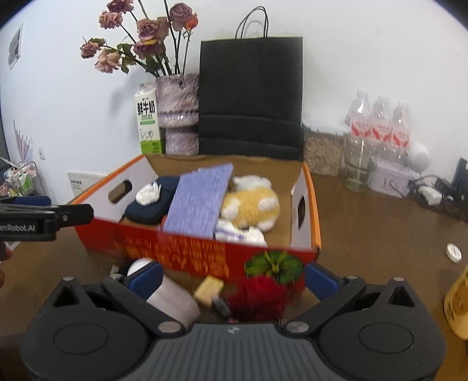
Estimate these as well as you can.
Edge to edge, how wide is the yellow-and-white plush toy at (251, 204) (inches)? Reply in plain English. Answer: In reality, the yellow-and-white plush toy at (251, 204) is 3.1 inches wide.
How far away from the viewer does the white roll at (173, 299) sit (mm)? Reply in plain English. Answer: The white roll at (173, 299) sits 172 millimetres from the camera.
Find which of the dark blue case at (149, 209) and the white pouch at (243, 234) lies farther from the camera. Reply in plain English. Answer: Comparing how far the dark blue case at (149, 209) and the white pouch at (243, 234) are from the camera, the farther is the dark blue case.
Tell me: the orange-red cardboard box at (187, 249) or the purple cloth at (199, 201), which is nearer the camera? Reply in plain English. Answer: Between the purple cloth at (199, 201) and the orange-red cardboard box at (187, 249), the nearer to the camera turns out to be the orange-red cardboard box.
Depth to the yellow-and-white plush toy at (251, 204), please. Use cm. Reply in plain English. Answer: The range from the camera to the yellow-and-white plush toy at (251, 204) is 29.1 centimetres.
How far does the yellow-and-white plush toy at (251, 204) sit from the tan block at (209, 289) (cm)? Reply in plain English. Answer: The 3D distance between the tan block at (209, 289) and the yellow-and-white plush toy at (251, 204) comes to 12.6 centimetres.
